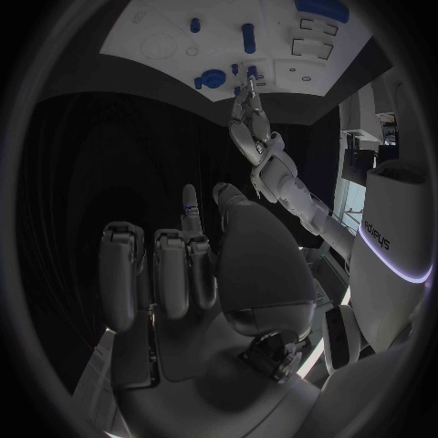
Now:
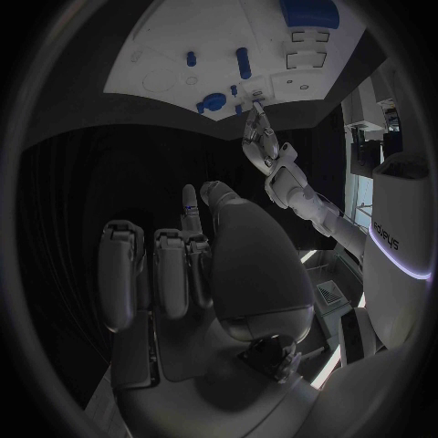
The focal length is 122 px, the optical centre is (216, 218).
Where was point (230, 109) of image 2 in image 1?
[229, 91]
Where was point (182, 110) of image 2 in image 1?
[179, 84]
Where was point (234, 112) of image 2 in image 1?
[232, 94]
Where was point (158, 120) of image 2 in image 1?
[153, 92]
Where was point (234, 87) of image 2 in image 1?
[235, 65]
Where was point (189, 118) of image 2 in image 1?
[185, 94]
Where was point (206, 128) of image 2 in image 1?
[202, 108]
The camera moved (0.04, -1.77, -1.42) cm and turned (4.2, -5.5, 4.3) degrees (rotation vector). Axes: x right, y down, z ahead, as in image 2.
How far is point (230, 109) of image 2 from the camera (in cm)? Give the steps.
In image 1: (229, 91)
Lens distortion: too large to triangulate
Depth ≈ 33.9 cm
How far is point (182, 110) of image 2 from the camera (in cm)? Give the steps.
In image 1: (179, 84)
Lens distortion: too large to triangulate
Depth ≈ 29.7 cm
